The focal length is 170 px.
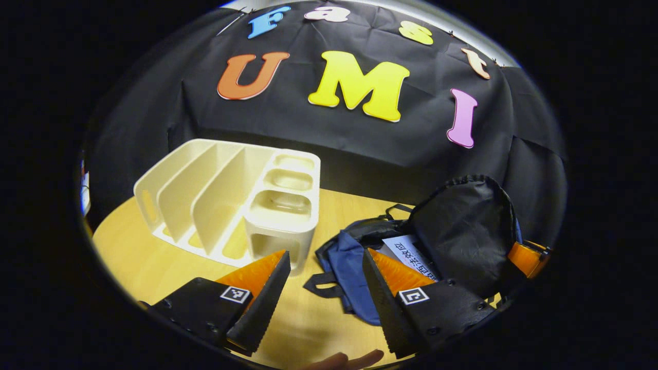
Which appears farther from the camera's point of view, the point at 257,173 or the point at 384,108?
the point at 384,108

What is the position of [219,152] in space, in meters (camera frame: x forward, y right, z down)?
(0.331, -0.272, -0.100)

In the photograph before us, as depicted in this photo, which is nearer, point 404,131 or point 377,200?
point 404,131

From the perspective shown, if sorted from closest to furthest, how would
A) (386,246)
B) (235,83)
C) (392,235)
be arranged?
(386,246)
(392,235)
(235,83)

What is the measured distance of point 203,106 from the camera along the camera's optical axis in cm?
48.1

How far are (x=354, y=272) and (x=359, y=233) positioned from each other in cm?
11.2

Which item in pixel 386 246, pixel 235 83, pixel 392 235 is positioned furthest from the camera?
pixel 235 83

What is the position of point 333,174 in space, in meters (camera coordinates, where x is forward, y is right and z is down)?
(0.624, 0.018, -0.055)

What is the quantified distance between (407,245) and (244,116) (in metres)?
0.72

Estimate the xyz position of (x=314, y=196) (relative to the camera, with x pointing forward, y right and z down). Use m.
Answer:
(0.253, -0.022, 0.015)

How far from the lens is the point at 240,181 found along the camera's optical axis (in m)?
0.36

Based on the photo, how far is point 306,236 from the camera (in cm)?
20.1

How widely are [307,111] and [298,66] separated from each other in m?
0.24

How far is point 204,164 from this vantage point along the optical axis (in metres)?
0.30

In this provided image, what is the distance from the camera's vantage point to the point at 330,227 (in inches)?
17.73

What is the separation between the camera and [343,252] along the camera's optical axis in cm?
30.8

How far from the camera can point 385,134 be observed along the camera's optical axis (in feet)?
1.79

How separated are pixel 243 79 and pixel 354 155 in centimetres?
59.8

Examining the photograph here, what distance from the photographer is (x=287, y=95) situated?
50.4cm

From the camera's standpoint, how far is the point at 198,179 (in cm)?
28.5

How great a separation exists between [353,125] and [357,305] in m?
0.59

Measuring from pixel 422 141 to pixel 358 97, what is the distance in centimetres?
30.8

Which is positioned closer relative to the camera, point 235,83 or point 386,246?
point 386,246
